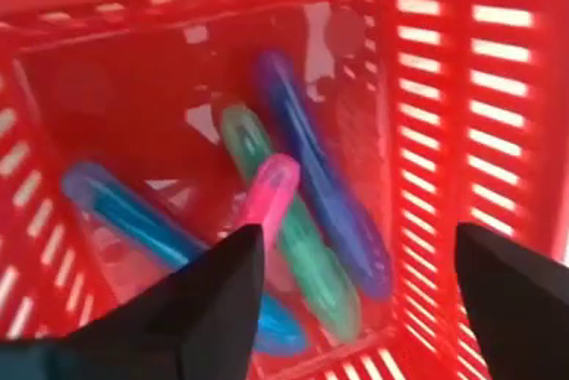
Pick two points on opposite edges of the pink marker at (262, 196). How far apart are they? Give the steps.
True span ≈ 1.0 cm
Opposite edges: (248, 191), (287, 206)
Span in pixels = √((287 - 248)² + (206 - 191)²) = 42 px
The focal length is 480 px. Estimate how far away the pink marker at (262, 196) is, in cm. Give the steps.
Distance = focal length · true span / span in pixels = 480 · 1.0 / 42 = 11.4 cm
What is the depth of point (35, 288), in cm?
9.2
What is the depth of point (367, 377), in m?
0.165
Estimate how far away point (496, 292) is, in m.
0.087
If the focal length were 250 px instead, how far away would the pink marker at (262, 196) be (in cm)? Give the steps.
Distance = focal length · true span / span in pixels = 250 · 1.0 / 42 = 6.0 cm
